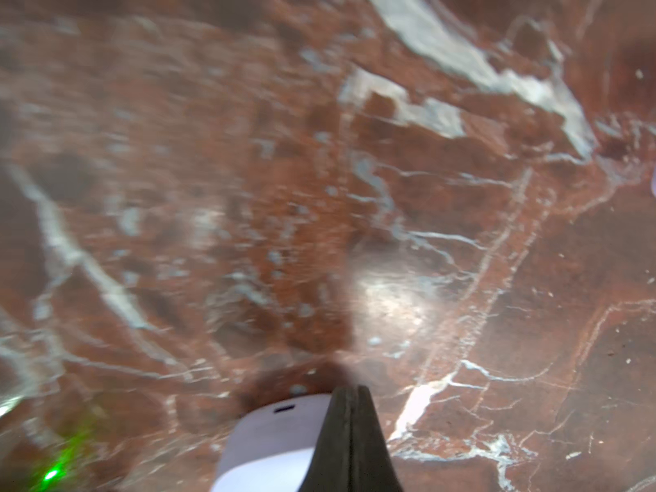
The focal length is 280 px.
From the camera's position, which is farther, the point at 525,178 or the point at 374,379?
the point at 374,379

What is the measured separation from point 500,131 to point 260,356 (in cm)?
11.0

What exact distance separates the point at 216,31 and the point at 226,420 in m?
0.13

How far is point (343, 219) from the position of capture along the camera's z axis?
89 mm

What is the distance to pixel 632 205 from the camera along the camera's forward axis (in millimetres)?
89

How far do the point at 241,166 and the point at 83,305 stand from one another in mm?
71

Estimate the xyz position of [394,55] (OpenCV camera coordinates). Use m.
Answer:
(0.018, -0.048, 0.072)

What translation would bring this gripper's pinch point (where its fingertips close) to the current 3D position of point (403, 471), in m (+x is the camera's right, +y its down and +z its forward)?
(0.031, 0.059, 0.045)

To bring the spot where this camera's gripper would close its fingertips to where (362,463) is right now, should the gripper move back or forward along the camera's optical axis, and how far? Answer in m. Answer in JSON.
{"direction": "back", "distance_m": 0.032}

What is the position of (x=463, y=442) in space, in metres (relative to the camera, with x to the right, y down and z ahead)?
(0.068, 0.092, 0.134)

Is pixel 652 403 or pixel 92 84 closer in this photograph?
pixel 92 84

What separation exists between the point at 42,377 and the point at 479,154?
169 mm

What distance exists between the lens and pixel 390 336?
0.11 metres

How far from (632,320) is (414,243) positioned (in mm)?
107

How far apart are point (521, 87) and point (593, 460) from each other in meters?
0.20

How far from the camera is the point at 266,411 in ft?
0.37

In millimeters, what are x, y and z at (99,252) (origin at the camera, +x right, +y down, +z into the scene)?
(-70, 2, 92)

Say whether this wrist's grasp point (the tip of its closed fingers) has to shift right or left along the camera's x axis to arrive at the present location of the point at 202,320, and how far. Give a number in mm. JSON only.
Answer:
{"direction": "left", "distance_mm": 52}

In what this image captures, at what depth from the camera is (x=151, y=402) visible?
116mm

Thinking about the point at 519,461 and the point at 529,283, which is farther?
the point at 519,461

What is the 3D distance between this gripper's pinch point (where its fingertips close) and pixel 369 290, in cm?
3.6

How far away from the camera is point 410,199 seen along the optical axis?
87 millimetres

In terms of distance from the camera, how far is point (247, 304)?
0.10m

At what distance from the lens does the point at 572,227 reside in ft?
0.30

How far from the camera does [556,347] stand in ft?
0.37

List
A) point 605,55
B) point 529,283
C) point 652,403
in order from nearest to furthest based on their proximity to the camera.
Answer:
point 605,55 → point 529,283 → point 652,403

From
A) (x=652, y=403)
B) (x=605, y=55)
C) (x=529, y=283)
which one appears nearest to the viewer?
(x=605, y=55)
